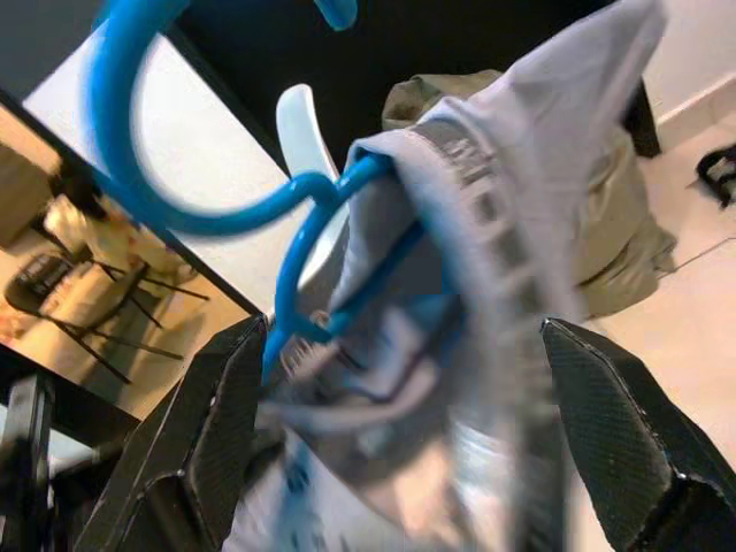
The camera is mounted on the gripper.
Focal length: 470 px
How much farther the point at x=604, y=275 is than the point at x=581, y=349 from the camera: 0.839 m.
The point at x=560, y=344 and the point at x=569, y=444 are 0.021 m apart.
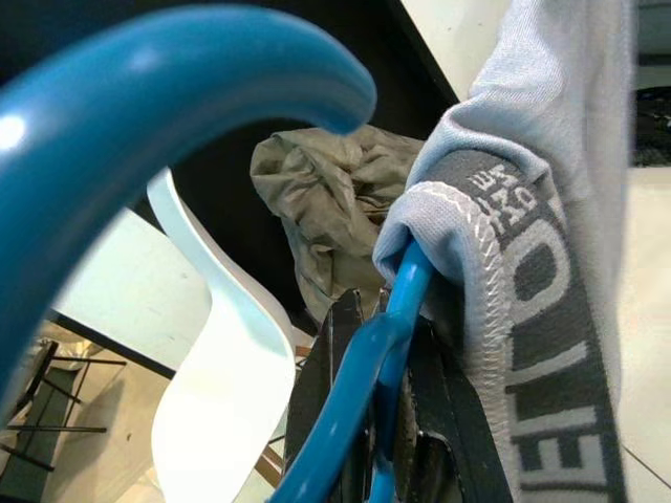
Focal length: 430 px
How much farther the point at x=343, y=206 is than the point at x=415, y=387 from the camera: 0.832 m.
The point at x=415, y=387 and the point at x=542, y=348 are 0.036 m apart.
